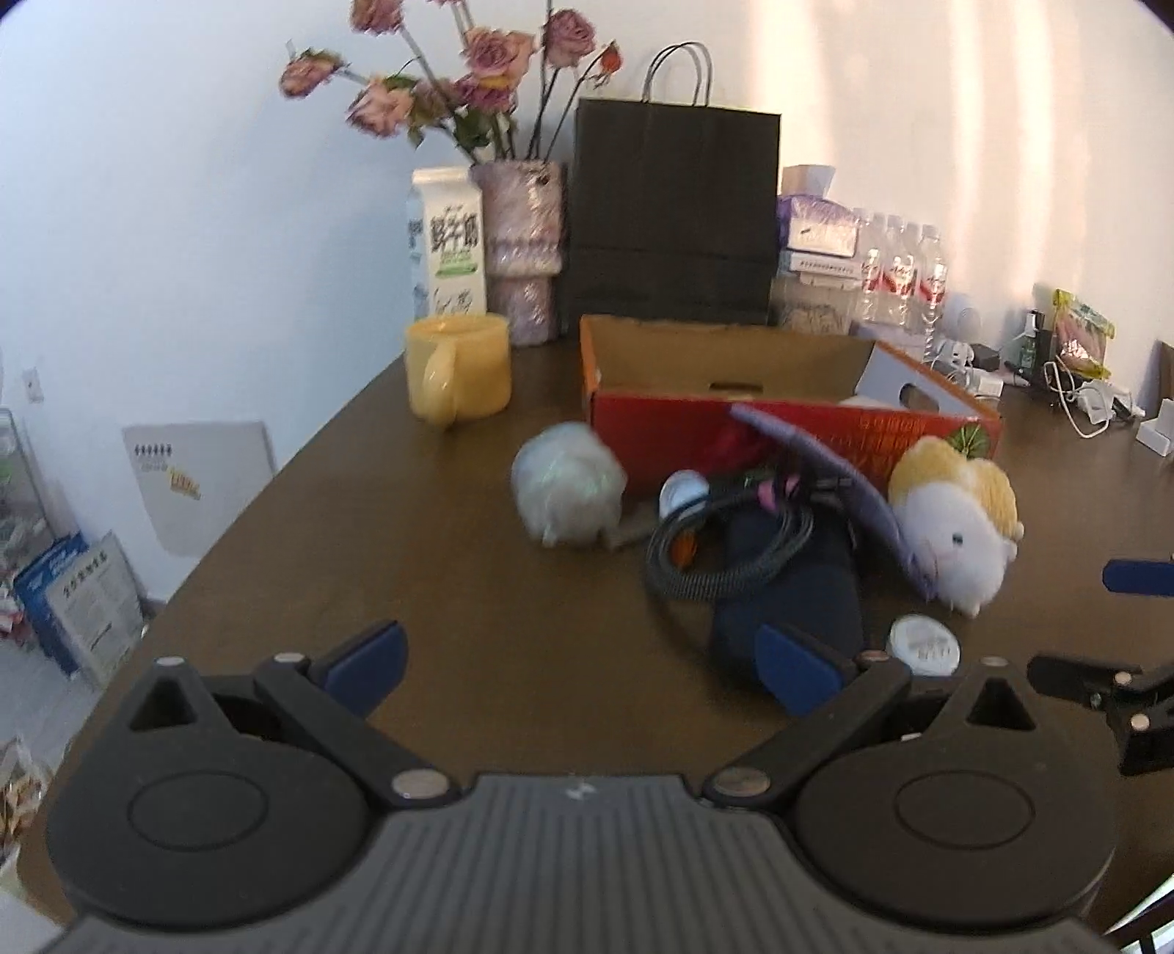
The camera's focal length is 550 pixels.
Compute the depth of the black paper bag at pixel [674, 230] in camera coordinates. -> 61.6 cm
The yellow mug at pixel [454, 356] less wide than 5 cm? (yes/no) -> No
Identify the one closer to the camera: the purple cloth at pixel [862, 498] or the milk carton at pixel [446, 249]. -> The purple cloth
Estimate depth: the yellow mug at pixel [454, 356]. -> 42.6 cm
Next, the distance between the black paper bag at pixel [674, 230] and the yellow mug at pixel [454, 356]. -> 35.7 cm
